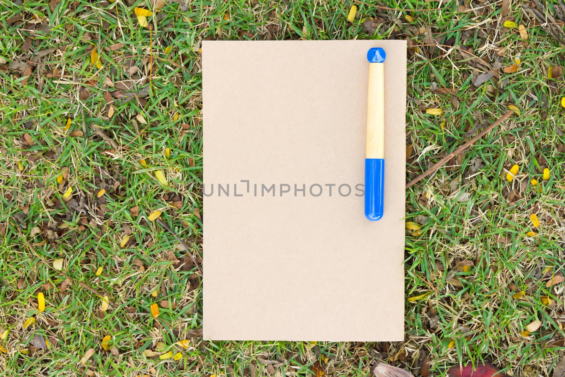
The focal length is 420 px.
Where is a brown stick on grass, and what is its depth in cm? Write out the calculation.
Location: (459, 149)
Edges: (406, 187), (513, 111)
Span in pixels = sqrt((513 - 406)^2 + (187 - 111)^2) = 131 px
Physical span ≈ 9.4 cm
Depth = focal length * physical span / span in pixels = 420 * 9.4 / 131 = 30.1 cm
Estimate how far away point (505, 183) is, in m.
0.307
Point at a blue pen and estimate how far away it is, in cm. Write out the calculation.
Location: (375, 136)
Edges: (373, 220), (377, 47)
Span in pixels = sqrt((377 - 373)^2 + (220 - 47)^2) = 173 px
Physical span ≈ 12.1 cm
Depth = focal length * physical span / span in pixels = 420 * 12.1 / 173 = 29.4 cm
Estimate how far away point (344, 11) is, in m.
0.305
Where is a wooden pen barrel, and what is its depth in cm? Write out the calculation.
Location: (375, 111)
Edges: (375, 158), (376, 63)
Span in pixels = sqrt((376 - 375)^2 + (158 - 63)^2) = 95 px
Physical span ≈ 6.6 cm
Depth = focal length * physical span / span in pixels = 420 * 6.6 / 95 = 29.2 cm
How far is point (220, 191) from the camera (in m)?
0.309
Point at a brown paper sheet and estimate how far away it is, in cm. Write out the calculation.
Location: (299, 228)
Edges: (292, 43), (306, 339)
Span in pixels = sqrt((306 - 292)^2 + (339 - 43)^2) = 296 px
Physical span ≈ 21.6 cm
Depth = focal length * physical span / span in pixels = 420 * 21.6 / 296 = 30.6 cm
